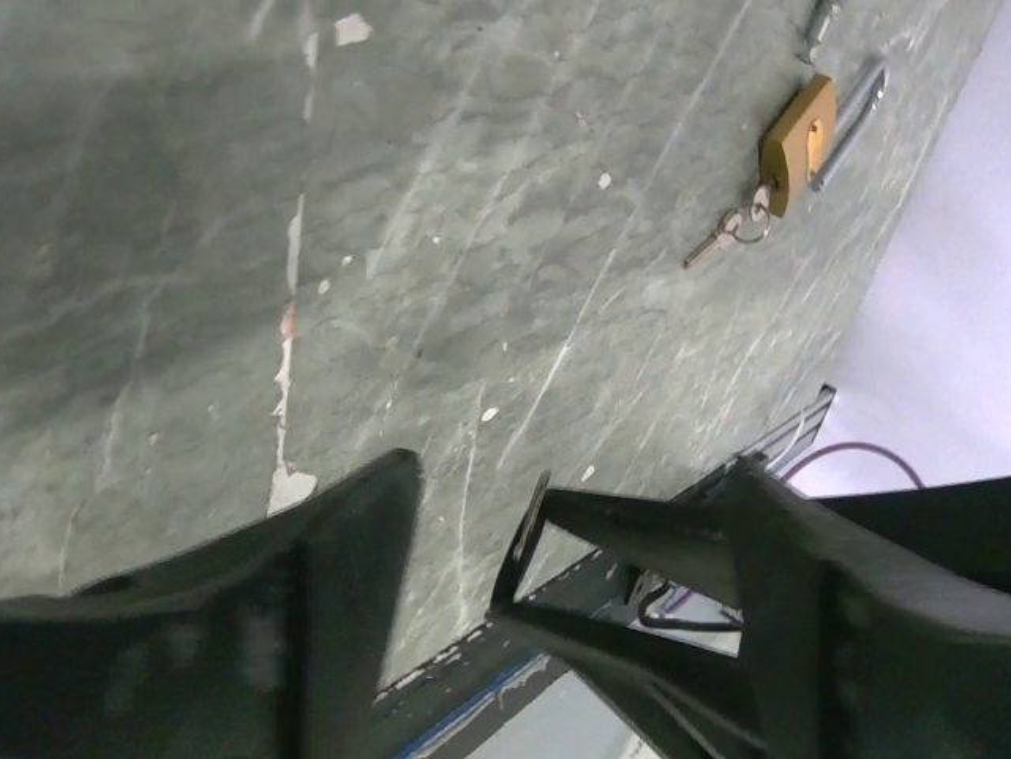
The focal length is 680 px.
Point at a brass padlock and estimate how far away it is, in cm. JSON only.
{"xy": [798, 141], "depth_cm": 32.3}
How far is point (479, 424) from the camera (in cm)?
25.5
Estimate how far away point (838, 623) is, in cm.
7.7
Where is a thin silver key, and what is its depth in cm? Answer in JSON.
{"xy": [732, 220], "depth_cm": 33.7}
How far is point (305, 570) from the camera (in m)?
0.089
